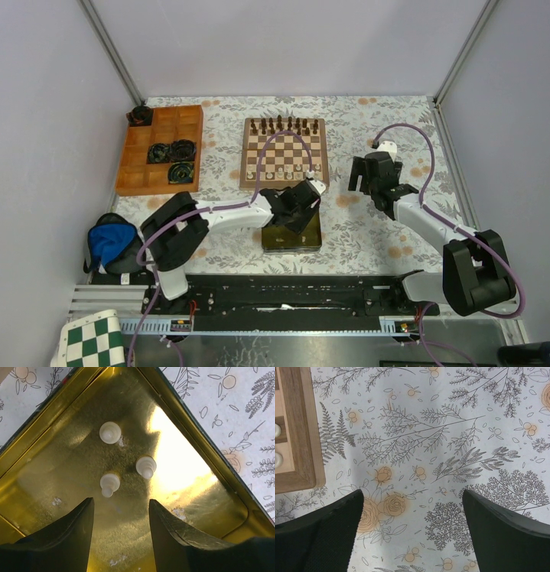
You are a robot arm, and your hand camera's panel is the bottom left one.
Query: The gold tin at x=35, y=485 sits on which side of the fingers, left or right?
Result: left
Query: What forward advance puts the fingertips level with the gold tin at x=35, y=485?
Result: 2.1 cm
